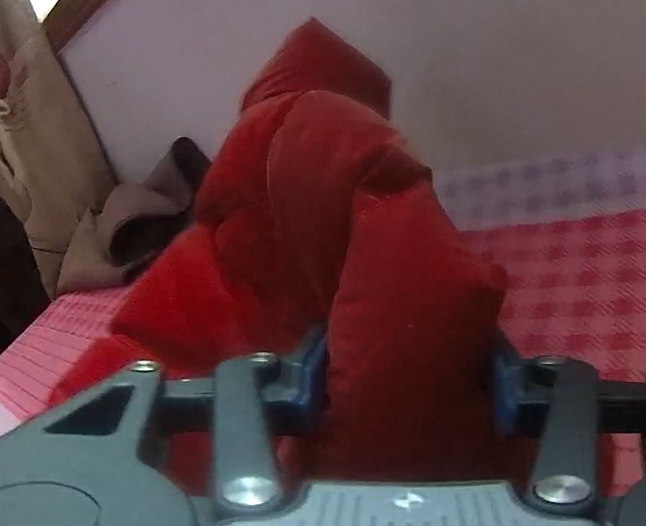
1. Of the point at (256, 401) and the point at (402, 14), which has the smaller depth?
The point at (256, 401)
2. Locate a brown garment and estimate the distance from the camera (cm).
(143, 223), 71.0cm
